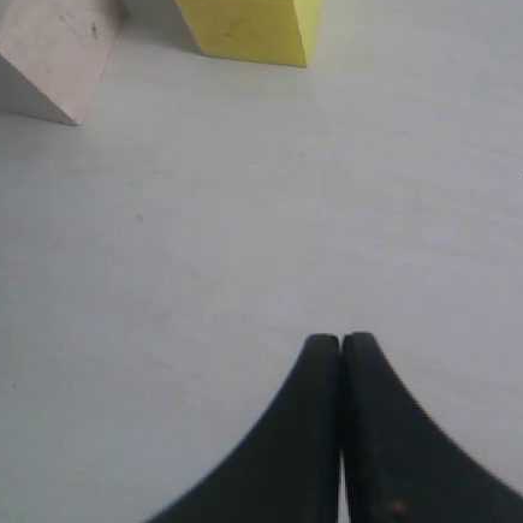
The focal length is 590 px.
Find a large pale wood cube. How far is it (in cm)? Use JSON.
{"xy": [37, 13], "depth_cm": 27.1}
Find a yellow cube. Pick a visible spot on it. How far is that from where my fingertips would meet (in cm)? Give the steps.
Where the fingertips would meet: at (341, 380), depth ≈ 12.0 cm
Yellow cube: at (248, 1), depth ≈ 28.0 cm
Ahead = object depth − fingertip depth = 28.0 − 12.0 = 16.0 cm
Right of the fingertips ≈ -4.2 cm
Down from the fingertips ≈ -13.3 cm
Straight-line distance = √(ahead² + right² + down²) = √(16.0² + (-4.2)² + (-13.3)²) = 21.2 cm
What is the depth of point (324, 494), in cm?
6.6
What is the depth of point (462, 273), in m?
0.288
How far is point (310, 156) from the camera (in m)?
0.313
